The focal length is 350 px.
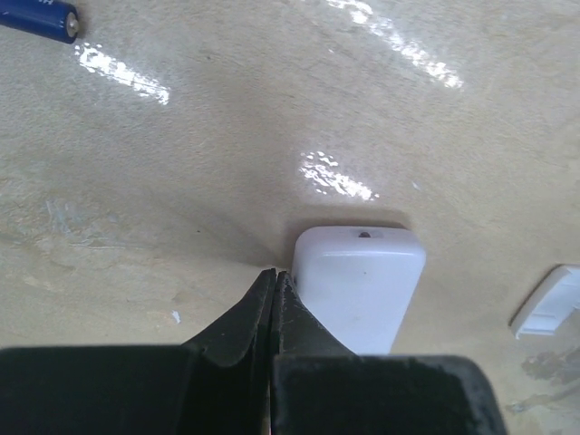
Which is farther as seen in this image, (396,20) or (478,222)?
(478,222)

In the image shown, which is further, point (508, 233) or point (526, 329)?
point (526, 329)

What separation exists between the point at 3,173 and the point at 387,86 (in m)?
0.136

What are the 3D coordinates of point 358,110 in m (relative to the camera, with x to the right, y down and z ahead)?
(0.022, -0.039, 0.124)

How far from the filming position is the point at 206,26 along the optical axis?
105mm

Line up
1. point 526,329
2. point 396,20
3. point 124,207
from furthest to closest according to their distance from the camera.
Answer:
1. point 526,329
2. point 124,207
3. point 396,20

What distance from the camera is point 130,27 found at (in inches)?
4.03

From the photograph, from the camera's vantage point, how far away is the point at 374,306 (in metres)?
0.150

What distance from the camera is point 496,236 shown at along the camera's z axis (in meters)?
0.163

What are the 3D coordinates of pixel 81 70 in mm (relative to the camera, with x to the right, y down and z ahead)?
(-66, -46, 107)

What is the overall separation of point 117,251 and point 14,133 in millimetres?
54

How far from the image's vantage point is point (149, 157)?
12.4 centimetres

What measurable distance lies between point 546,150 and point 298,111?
10.3 centimetres

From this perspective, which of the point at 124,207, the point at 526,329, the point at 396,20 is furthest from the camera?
the point at 526,329

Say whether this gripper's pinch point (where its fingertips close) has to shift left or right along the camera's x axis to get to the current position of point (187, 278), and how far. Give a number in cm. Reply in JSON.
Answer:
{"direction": "left", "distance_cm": 4.0}

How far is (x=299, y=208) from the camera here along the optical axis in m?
0.143

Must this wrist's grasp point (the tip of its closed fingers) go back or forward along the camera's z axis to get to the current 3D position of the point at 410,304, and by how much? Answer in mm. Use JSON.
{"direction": "forward", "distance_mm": 34}

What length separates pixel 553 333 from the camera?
209mm

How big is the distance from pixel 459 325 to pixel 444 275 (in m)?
0.044

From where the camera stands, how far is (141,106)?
11.4 centimetres

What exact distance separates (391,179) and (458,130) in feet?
0.100

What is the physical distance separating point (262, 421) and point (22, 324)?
14.7cm

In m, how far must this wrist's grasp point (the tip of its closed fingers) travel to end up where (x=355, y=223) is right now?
0.041

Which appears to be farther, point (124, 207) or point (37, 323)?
point (37, 323)

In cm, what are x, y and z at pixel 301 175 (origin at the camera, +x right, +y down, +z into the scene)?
(0.2, -1.7, 13.5)

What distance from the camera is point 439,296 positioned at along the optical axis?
18.1cm

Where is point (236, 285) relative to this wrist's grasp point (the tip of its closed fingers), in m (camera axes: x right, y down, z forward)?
(-0.019, 0.005, 0.012)
